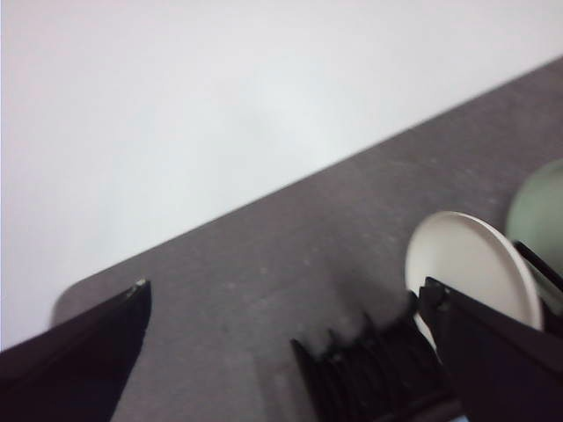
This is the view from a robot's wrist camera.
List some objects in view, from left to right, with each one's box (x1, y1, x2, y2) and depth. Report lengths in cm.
- white plate: [406, 211, 543, 330]; 49.4 cm
- green bowl: [506, 159, 563, 315]; 53.1 cm

